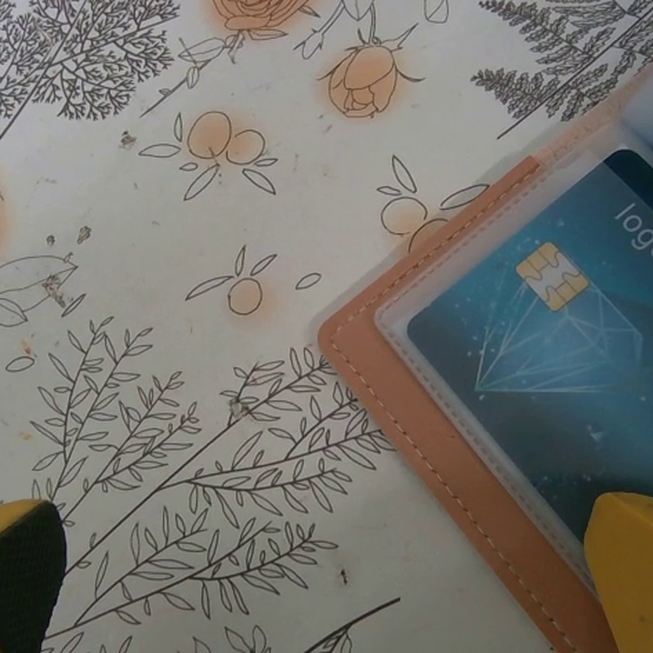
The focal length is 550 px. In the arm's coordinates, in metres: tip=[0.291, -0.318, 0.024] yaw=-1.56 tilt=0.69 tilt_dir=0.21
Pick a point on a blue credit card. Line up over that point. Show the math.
Blue credit card: at (598, 343)
Spot straight below the gripper: (336, 513)
Error right in the picture ≈ 0.050 m
Error up in the picture ≈ 0.030 m
Picture right, in the arm's axes = (cos(yaw), sin(yaw)) = (cos(-1.56), sin(-1.56)) = (0.011, -1.000)
Picture up, in the arm's axes = (-sin(yaw), cos(yaw)) = (1.000, 0.011)
Move = error right × picture right + error up × picture up = 0.050 × (0.011, -1.000) + 0.030 × (1.000, 0.011) = (0.031, -0.050) m
Goal = tip + move = (0.291, -0.318) + (0.031, -0.050) = (0.322, -0.368) m
Distance to move = √(0.031² + (-0.050)²) = 0.059 m
Lined up before moving (within 0.02 m)? 0.059 ≥ 0.02, so no
